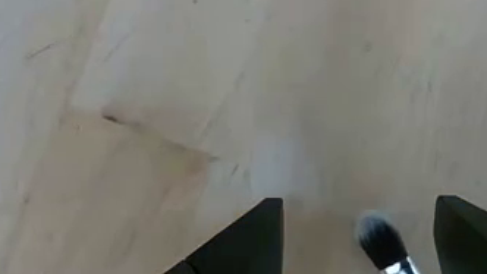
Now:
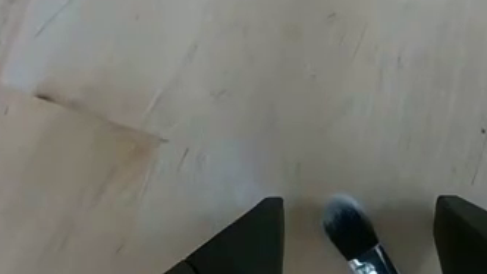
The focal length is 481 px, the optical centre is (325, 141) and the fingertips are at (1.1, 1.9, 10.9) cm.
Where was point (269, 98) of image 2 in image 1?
[309, 120]
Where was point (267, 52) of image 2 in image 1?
[308, 78]
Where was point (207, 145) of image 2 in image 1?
[253, 162]
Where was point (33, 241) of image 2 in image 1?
[101, 246]
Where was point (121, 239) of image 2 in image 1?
[177, 246]
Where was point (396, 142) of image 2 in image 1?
[425, 162]
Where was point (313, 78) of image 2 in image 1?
[349, 102]
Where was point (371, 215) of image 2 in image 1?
[400, 229]
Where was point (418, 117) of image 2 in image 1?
[446, 139]
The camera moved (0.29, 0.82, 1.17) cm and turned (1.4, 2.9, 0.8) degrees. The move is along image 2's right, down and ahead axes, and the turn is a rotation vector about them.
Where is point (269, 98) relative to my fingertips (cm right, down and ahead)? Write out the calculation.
In image 1: (309, 120)
Lens distortion: small
With the camera's turn undone = (309, 120) rotated by (-1.4, -2.9, -0.8) degrees = (284, 132)
Disparity in y = 132 - 98 = 34 px
Pixels from centre = 132 - 141 = -9 px
Depth = (focal length · move down - pixels from centre · move ahead) / disparity = (481 · 0.82 - (-9) · 1.17) / 34 = (394.42 - (-10.53)) / 34 = 404.95 / 34 = 11.9 cm
Right of the camera = (x - centre x) · depth / focal length = (269 - 325) · 11.9 / 481 = -1.4 cm
Down from the camera = (y - centre y) · depth / focal length = (98 - 141) · 11.9 / 481 = -1.1 cm
From the fingertips = (right, down, depth) - fingertips = (-1.4, -1.1, 11.9) - (1.1, 1.9, 10.9) = (-2.5, -3.0, 1.0) cm
If I closed now, would that point be between the fingertips? no
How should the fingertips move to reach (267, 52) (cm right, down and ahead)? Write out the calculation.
In image 1: (308, 78)
Lens distortion: small
With the camera's turn undone = (308, 78) rotated by (-1.4, -2.9, -0.8) degrees = (283, 90)
Disparity in y = 90 - 52 = 38 px
Pixels from centre = 90 - 141 = -51 px
Depth = (focal length · move down - pixels from centre · move ahead) / disparity = (481 · 0.82 - (-51) · 1.17) / 38 = (394.42 - (-59.67)) / 38 = 454.09 / 38 = 11.9 cm
Right of the camera = (x - centre x) · depth / focal length = (267 - 325) · 11.9 / 481 = -1.4 cm
Down from the camera = (y - centre y) · depth / focal length = (52 - 141) · 11.9 / 481 = -2.2 cm
From the fingertips = (right, down, depth) - fingertips = (-1.4, -2.2, 11.9) - (1.1, 1.9, 10.9) = (-2.5, -4.1, 1.0) cm
If I closed now, would that point be between the fingertips? no
